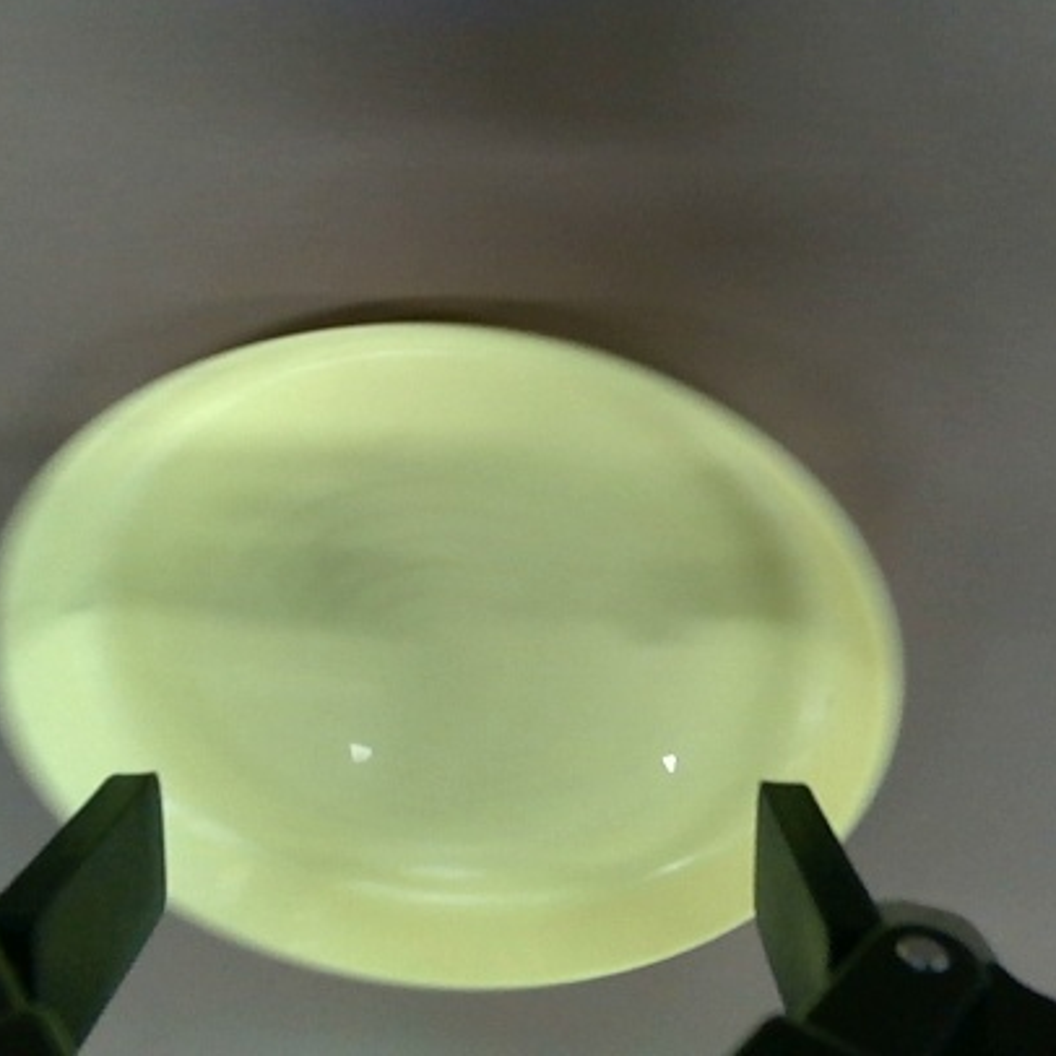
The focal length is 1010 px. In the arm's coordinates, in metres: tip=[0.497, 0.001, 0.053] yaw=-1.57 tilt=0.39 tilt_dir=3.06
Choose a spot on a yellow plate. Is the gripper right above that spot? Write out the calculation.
Yellow plate: pixel (453, 638)
Where the gripper would land: (490, 586)
Error right in the image ≈ -0.009 m
Error up in the image ≈ -0.015 m
Image right, in the arm's axes = (cos(yaw), sin(yaw)) = (cos(-1.57), sin(-1.57)) = (0.001, -1.000)
Image up, in the arm's axes = (-sin(yaw), cos(yaw)) = (1.000, 0.001)
Move = error right × image right + error up × image up = -0.009 × (0.001, -1.000) + (-0.015) × (1.000, 0.001) = (-0.015, 0.009) m
Goal = tip + move = (0.497, 0.001) + (-0.015, 0.009) = (0.482, 0.010) m
Length of the move = √((-0.015)² + 0.009²) = 0.017 m
Lined up (within 0.02 m)? 0.017 < 0.02, so yes
